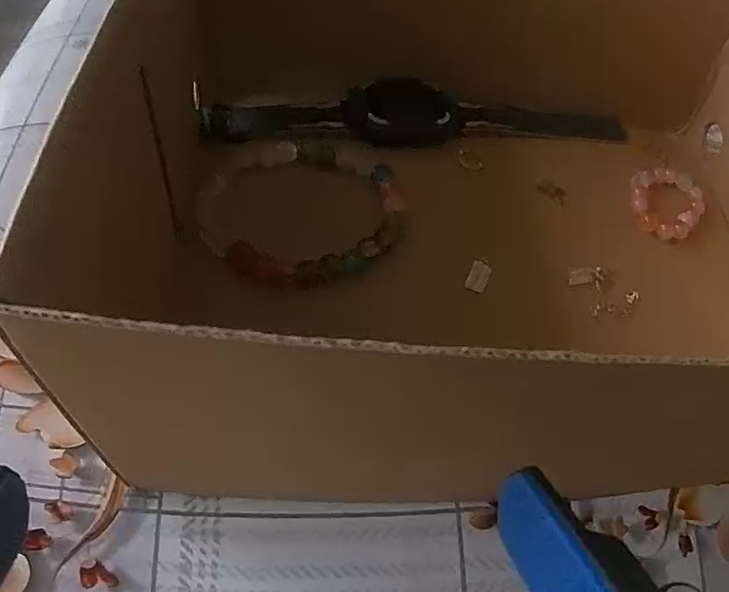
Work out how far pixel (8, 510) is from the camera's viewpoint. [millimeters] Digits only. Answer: 84
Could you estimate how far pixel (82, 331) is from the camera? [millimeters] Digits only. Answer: 87
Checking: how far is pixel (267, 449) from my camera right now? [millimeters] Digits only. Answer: 133
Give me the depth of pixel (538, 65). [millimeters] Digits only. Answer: 287
